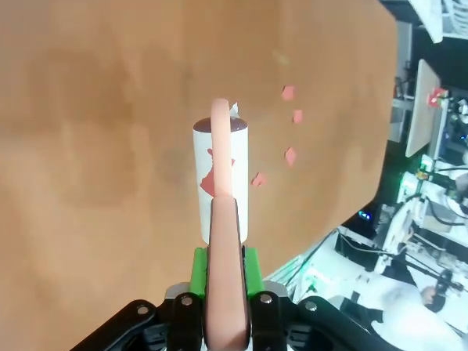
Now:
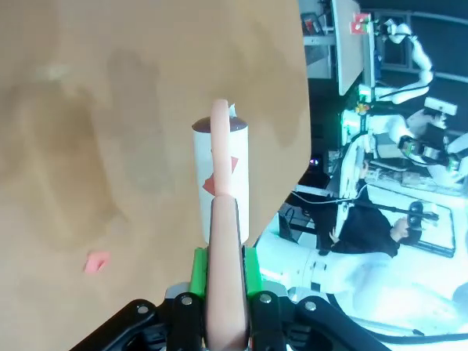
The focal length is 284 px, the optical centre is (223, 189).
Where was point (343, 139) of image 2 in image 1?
[399, 197]
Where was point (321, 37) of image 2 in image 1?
[401, 101]
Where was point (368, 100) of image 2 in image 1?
[428, 170]
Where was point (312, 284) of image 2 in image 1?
[354, 292]
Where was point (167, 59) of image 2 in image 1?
[325, 81]
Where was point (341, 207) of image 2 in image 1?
[381, 259]
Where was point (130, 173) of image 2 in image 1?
[293, 137]
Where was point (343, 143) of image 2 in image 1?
[398, 201]
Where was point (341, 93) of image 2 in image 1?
[407, 155]
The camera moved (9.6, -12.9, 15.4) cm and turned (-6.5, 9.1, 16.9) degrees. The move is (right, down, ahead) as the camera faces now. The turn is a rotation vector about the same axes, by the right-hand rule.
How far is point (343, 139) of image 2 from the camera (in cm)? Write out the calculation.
In image 1: (399, 197)
Lens distortion: too large to triangulate
Depth ≈ 157.3 cm
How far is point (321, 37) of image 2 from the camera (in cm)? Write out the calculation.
In image 1: (401, 101)
Lens distortion: too large to triangulate
Depth ≈ 133.1 cm
